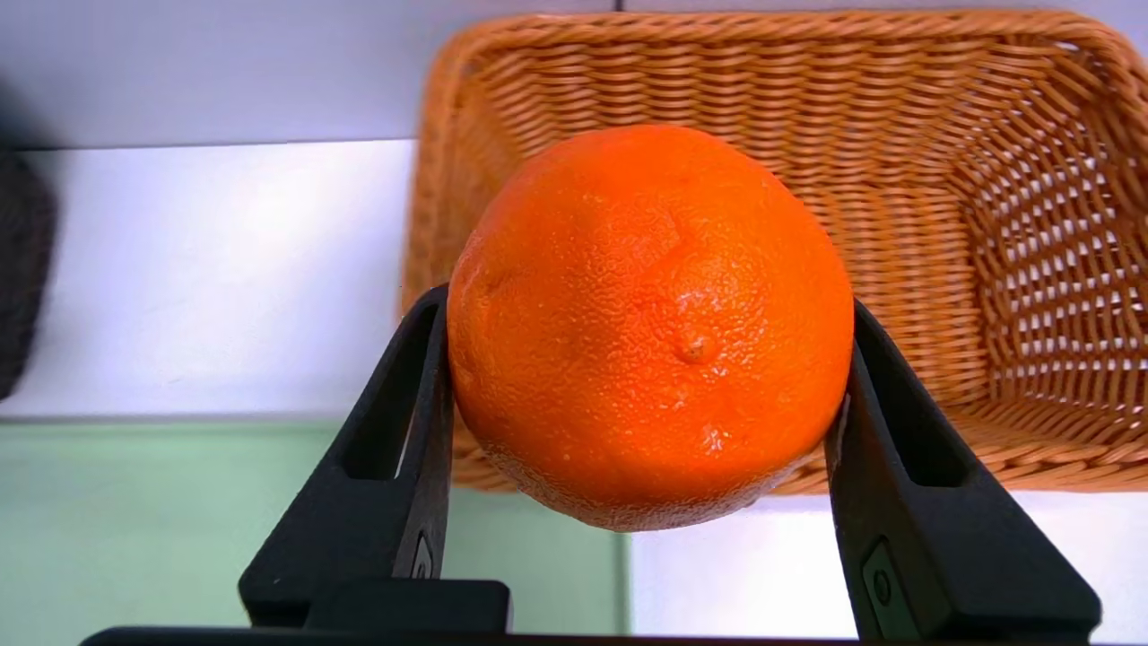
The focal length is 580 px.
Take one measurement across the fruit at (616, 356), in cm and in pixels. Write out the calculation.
Actual size ~ 6.4 cm
Edge pixels: (503, 470), (785, 189)
Size in pixels = sqrt((785 - 503)**2 + (470 - 189)**2) = 398 px
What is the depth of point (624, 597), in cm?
26.2
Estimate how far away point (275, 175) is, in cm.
34.2
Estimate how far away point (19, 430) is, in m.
0.294
